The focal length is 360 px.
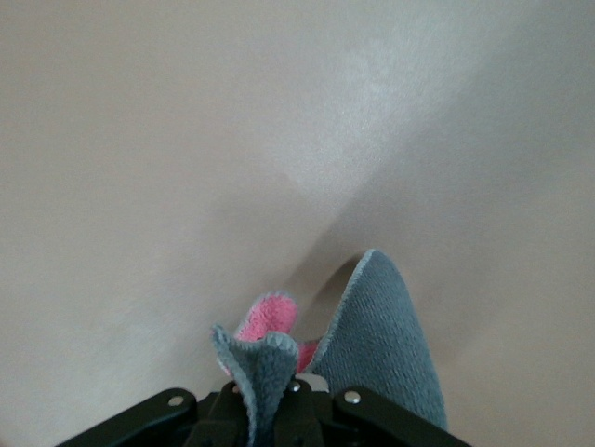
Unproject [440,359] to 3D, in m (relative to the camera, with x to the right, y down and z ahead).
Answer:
(0.099, 0.095, 0.251)

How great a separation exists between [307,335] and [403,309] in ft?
0.27

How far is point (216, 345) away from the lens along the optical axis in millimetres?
114

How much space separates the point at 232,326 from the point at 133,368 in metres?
0.08

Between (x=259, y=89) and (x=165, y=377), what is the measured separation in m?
0.22

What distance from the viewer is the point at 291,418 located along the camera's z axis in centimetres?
9.5

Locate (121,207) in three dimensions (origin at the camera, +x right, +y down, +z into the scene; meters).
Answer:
(-0.126, -0.013, 0.253)

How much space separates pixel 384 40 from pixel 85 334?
0.969 ft

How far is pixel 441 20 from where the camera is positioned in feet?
0.75

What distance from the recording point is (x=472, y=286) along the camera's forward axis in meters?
0.24

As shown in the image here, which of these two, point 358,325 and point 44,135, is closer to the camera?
point 358,325

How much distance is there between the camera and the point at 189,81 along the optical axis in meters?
0.24

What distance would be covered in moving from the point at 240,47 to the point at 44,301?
231 millimetres

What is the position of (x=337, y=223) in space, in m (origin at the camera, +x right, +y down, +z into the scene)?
(0.026, -0.001, 0.245)

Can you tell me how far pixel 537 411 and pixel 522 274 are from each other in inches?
3.89

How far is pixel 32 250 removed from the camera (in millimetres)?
260

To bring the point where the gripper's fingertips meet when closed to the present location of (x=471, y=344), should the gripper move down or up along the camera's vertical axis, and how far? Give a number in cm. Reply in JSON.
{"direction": "down", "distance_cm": 2.3}

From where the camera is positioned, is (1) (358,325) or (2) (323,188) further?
(2) (323,188)

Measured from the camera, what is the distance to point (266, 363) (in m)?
0.12

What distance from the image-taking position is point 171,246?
0.25 metres

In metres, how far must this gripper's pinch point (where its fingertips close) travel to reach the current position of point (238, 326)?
0.10

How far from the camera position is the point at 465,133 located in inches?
9.24

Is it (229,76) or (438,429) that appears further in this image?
(229,76)

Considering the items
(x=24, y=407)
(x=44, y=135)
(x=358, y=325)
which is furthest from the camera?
(x=24, y=407)

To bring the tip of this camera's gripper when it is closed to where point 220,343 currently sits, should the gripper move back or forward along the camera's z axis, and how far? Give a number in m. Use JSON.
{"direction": "back", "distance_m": 0.050}

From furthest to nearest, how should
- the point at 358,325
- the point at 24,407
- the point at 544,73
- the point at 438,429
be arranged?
the point at 24,407 → the point at 544,73 → the point at 358,325 → the point at 438,429

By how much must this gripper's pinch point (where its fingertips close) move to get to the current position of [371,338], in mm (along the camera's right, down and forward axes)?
(48, -1, 22)
